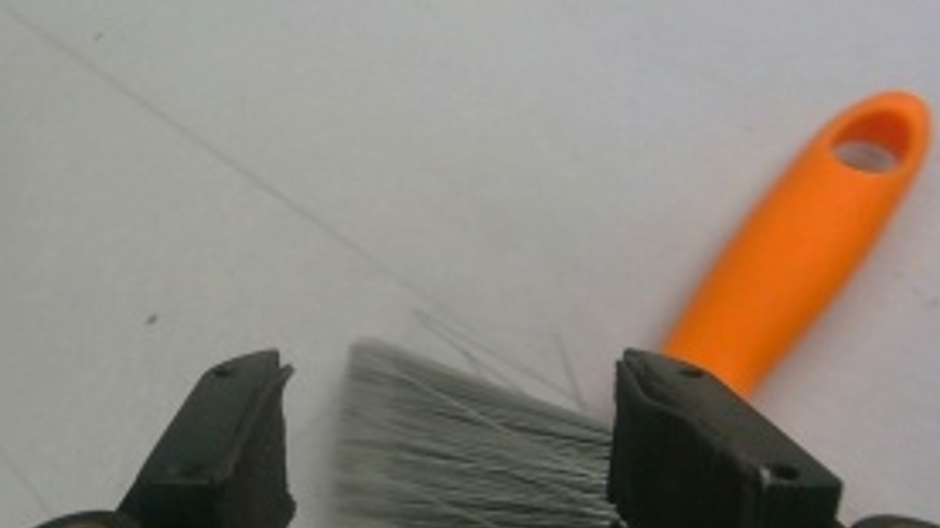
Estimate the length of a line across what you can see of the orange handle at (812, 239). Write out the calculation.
Real size ~ 2.6 cm
Edges: (759, 201), (854, 269)
Apparent size = sqrt((854 - 759)**2 + (269 - 201)**2) = 117 px
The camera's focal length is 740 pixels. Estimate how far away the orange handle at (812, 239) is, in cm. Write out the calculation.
Distance = focal length * real size / apparent size = 740 * 2.6 / 117 = 16.4 cm
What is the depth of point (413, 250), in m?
0.18
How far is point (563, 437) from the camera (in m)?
0.15
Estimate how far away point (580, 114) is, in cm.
20.5
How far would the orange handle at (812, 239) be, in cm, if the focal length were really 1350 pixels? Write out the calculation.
Distance = focal length * real size / apparent size = 1350 * 2.6 / 117 = 30.0 cm
